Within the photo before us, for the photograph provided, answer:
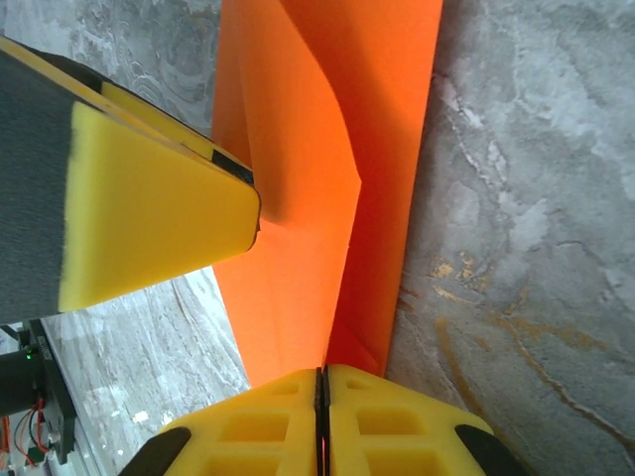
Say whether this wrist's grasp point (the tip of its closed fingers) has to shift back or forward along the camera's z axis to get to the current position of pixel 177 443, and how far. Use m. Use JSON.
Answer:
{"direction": "back", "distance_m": 0.035}

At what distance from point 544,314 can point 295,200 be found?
67 millimetres

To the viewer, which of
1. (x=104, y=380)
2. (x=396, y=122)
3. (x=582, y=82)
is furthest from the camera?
(x=104, y=380)

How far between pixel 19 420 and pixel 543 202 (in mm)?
518

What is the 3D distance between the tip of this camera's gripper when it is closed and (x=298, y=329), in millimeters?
24

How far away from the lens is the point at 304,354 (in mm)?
114

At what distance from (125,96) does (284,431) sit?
0.341ft

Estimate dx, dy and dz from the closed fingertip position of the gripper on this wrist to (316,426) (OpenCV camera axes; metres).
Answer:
(-0.002, -0.004, -0.029)

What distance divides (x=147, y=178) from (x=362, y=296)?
2.20 inches

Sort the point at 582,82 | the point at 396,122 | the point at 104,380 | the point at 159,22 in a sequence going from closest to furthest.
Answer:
the point at 582,82
the point at 396,122
the point at 159,22
the point at 104,380

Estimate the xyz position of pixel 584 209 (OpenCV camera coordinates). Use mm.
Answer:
(45, -5, 64)

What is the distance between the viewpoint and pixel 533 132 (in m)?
0.069

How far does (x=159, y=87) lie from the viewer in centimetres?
17.6

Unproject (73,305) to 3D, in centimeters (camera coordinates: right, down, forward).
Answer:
(-4.3, 1.2, 6.7)

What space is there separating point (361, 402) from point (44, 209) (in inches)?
2.51

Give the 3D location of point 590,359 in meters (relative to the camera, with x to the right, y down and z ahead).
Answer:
(0.046, 0.021, 0.065)

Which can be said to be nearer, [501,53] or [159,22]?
[501,53]

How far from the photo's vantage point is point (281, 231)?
116mm

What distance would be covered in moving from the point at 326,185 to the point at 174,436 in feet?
0.216

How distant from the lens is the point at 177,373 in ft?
0.607

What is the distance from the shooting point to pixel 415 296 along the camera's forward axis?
0.089 meters

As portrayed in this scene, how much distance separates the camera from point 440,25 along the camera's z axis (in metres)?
0.080

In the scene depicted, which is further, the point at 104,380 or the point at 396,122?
the point at 104,380

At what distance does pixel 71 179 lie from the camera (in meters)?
0.063

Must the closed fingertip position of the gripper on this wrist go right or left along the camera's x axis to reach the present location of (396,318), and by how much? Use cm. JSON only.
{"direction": "right", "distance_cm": 1.8}

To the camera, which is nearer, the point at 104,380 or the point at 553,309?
the point at 553,309

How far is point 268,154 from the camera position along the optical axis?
116 millimetres
